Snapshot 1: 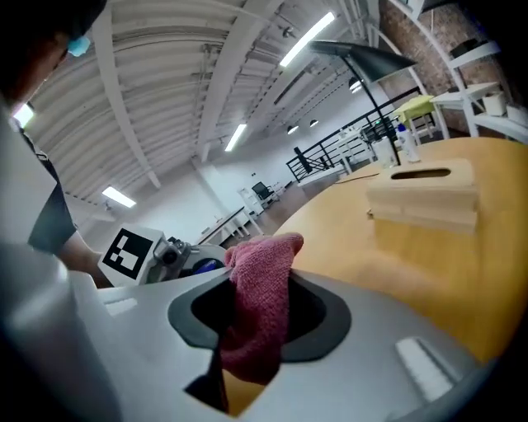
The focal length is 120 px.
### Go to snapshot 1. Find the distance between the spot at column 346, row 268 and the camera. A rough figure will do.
0.2 metres

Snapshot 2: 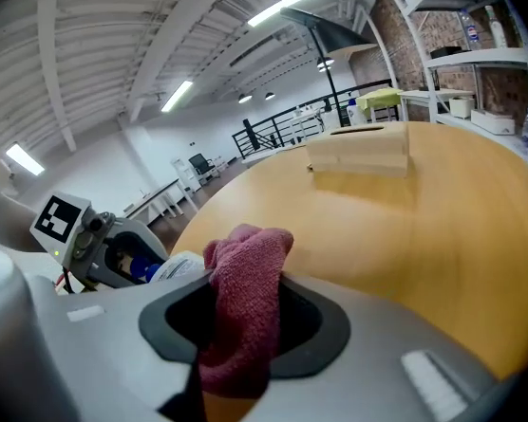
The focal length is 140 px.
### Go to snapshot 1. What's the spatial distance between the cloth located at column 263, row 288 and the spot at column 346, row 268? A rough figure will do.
0.2 metres

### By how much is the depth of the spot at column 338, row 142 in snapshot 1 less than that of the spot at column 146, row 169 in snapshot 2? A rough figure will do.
0.7 metres

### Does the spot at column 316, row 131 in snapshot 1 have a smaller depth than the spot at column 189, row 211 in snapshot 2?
Nope

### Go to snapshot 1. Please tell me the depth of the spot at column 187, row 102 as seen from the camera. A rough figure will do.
1.6 metres

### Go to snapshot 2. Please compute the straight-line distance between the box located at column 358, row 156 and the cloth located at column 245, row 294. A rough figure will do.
0.3 metres

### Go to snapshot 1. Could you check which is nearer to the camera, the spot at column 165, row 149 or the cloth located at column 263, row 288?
The cloth located at column 263, row 288

